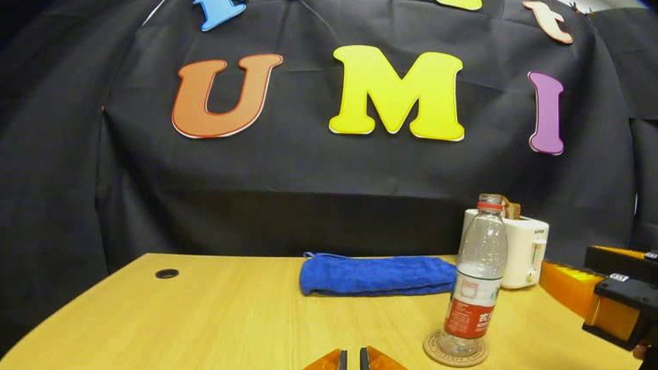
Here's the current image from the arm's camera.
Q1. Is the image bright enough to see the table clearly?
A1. Yes, the table is brightly lit and easy to see.

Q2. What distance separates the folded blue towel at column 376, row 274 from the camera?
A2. 0.496 m

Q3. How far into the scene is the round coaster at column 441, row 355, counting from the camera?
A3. 0.258 m

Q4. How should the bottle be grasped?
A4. Gently around its body, keeping it upright.

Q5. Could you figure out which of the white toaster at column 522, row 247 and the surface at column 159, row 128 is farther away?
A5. the surface at column 159, row 128

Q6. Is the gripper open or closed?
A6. The gripper looks closed or nearly closed, with its fingertips close together.

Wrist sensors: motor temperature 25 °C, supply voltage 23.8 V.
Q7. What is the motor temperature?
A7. The motor temperature is 25 °C.

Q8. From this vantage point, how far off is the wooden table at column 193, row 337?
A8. 0.285 m

